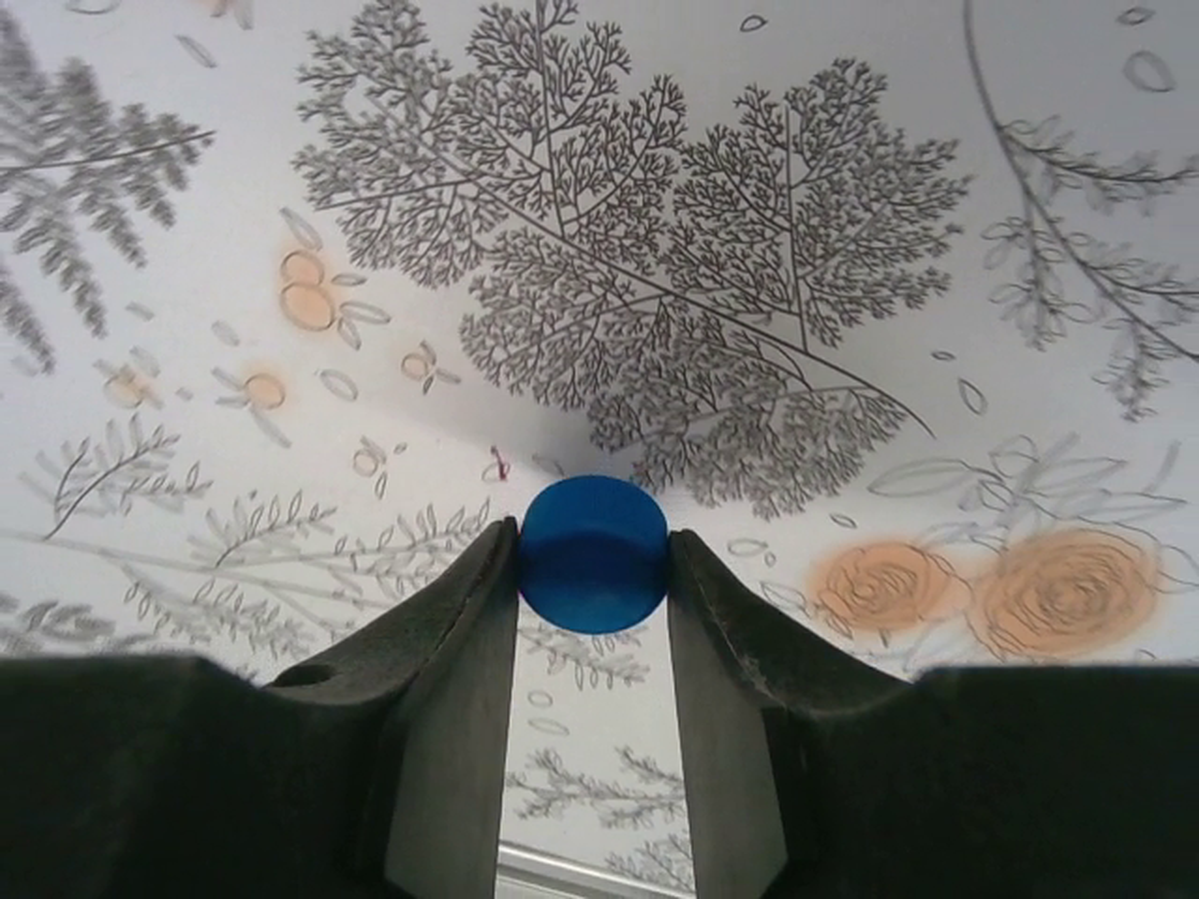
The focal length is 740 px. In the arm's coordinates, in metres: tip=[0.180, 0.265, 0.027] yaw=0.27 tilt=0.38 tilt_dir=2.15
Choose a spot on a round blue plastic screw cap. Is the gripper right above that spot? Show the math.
Round blue plastic screw cap: at (592, 532)
Going straight down, the gripper lands at: (594, 541)
Error right in the image ≈ 0.001 m
Error up in the image ≈ 0.010 m
Image right, in the arm's axes = (cos(yaw), sin(yaw)) = (cos(0.27), sin(0.27)) = (0.964, 0.267)
Image up, in the arm's axes = (-sin(yaw), cos(yaw)) = (-0.267, 0.964)
Move = error right × image right + error up × image up = 0.001 × (0.964, 0.267) + 0.010 × (-0.267, 0.964) = (-0.002, 0.010) m
New position = tip + move = (0.180, 0.265) + (-0.002, 0.010) = (0.178, 0.275) m
Distance to move = √((-0.002)² + 0.010²) = 0.010 m
Lined up (within 0.02 m)? 0.010 < 0.02, so yes
